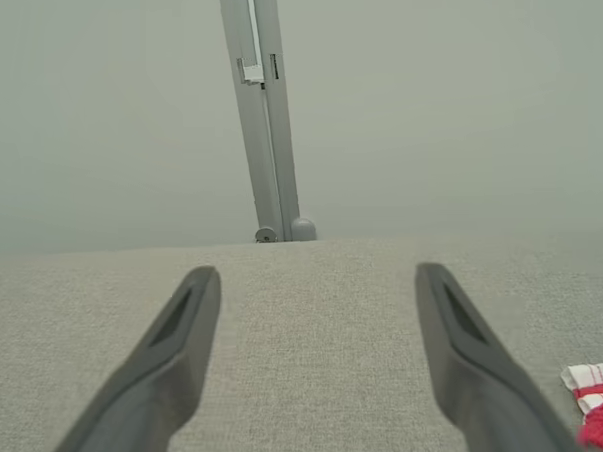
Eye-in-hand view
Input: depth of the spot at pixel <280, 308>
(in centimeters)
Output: 38.3
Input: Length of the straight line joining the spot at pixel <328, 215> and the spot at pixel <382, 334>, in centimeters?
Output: 47.1
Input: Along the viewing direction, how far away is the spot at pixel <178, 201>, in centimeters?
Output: 79.9
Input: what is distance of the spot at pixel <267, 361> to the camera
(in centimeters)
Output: 32.9
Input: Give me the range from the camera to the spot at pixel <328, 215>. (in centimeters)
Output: 80.4
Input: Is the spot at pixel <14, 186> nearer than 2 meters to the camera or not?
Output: Yes.
